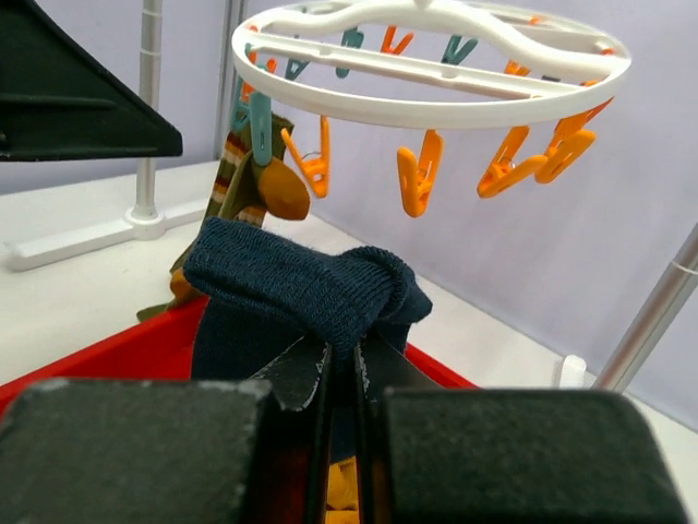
Let me know how far beyond pixel (378, 342) pixel (83, 371) sits along the viewing direction. Report lengths in inches. Leave out the unit. 9.2
Let me know how far beyond the navy sock at (305, 284) pixel (645, 111) sits along the viewing direction. Report lengths in inches. Leave out the unit. 15.7
Let me know how far beyond pixel (254, 265) pixel (53, 139) sits along the viewing direction. Report lengths in inches. Leave out the unit. 2.8
Let me know how far beyond pixel (119, 402) pixel (359, 365) sits along the viewing direction. Report lengths in inches. Leave out the unit. 2.4
Kindly provide the distance between the navy sock at (305, 284) and pixel (53, 139). Report lengths in inches. Leave out the unit. 6.1
how far away is pixel (254, 265) from pixel (119, 402)
Report lengths in inches. Leave out the unit. 3.3
